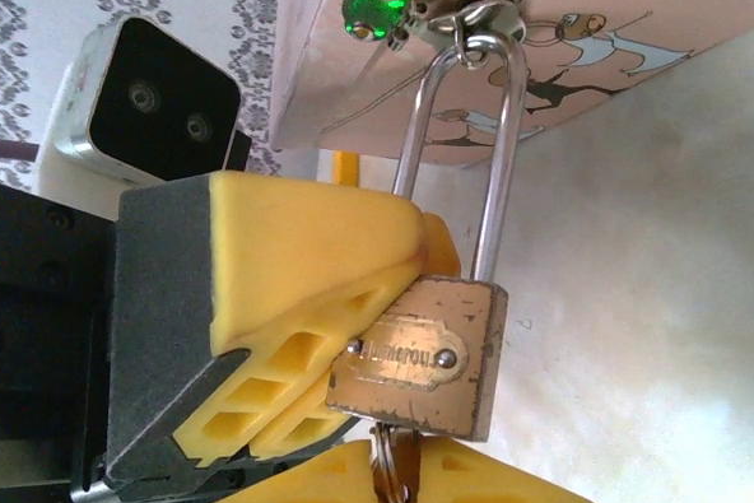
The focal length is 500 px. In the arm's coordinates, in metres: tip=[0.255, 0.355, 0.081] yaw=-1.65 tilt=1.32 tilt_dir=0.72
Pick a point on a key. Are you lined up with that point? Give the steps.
Key: at (391, 488)
Spot straight below the gripper: (671, 455)
Offset right in the picture ≈ 0.010 m, ignoring height (the point only appears left of the landing spot because of the viewpoint)
Offset up in the picture ≈ -0.003 m
Picture right, in the arm's axes = (cos(yaw), sin(yaw)) = (cos(-1.65), sin(-1.65)) = (-0.079, -0.997)
Picture up, in the arm's axes = (-sin(yaw), cos(yaw)) = (0.997, -0.079)
Move = offset right × picture right + offset up × picture up = 0.010 × (-0.079, -0.997) + (-0.003) × (0.997, -0.079) = (-0.004, -0.010) m
Target = tip + move = (0.255, 0.355) + (-0.004, -0.010) = (0.251, 0.345) m
Distance to move = √((-0.004)² + (-0.010)²) = 0.011 m
Lined up (within 0.02 m)? 0.011 < 0.02, so yes
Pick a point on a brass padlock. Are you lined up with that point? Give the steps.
Brass padlock: at (420, 354)
Spot straight below the gripper: (671, 455)
Offset right in the picture ≈ 0.019 m, ignoring height (the point only appears left of the landing spot because of the viewpoint)
Offset up in the picture ≈ 0.018 m
Picture right, in the arm's axes = (cos(yaw), sin(yaw)) = (cos(-1.65), sin(-1.65)) = (-0.079, -0.997)
Picture up, in the arm's axes = (-sin(yaw), cos(yaw)) = (0.997, -0.079)
Move = offset right × picture right + offset up × picture up = 0.019 × (-0.079, -0.997) + 0.018 × (0.997, -0.079) = (0.016, -0.020) m
Target = tip + move = (0.255, 0.355) + (0.016, -0.020) = (0.271, 0.335) m
Distance to move = √(0.016² + (-0.020)²) = 0.026 m
Lined up (within 0.02 m)? 0.026 ≥ 0.02, so no
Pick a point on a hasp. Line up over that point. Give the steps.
Hasp: at (471, 17)
Spot straight below the gripper: (671, 455)
Offset right in the picture ≈ 0.024 m, ignoring height (the point only appears left of the landing spot because of the viewpoint)
Offset up in the picture ≈ 0.083 m
Picture right, in the arm's axes = (cos(yaw), sin(yaw)) = (cos(-1.65), sin(-1.65)) = (-0.079, -0.997)
Picture up, in the arm's axes = (-sin(yaw), cos(yaw)) = (0.997, -0.079)
Move = offset right × picture right + offset up × picture up = 0.024 × (-0.079, -0.997) + 0.083 × (0.997, -0.079) = (0.081, -0.030) m
Target = tip + move = (0.255, 0.355) + (0.081, -0.030) = (0.336, 0.325) m
Distance to move = √(0.081² + (-0.030)²) = 0.086 m
Already lined up (within 0.02 m)? 0.086 ≥ 0.02, so no
